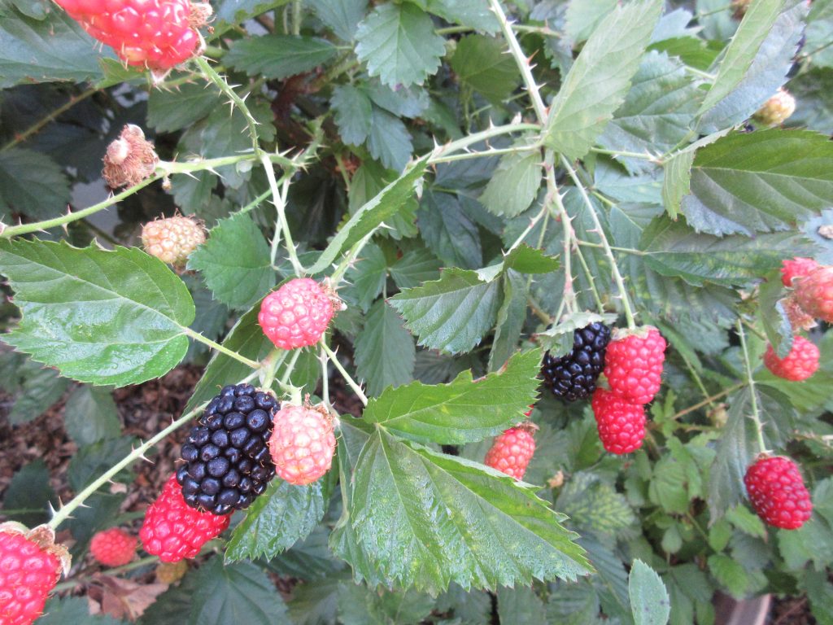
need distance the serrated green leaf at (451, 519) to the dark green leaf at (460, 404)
Around 2.6 cm

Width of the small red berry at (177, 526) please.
Around 1.9 cm

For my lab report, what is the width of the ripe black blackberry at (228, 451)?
Around 1.9 cm

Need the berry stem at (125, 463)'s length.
Around 5.3 cm

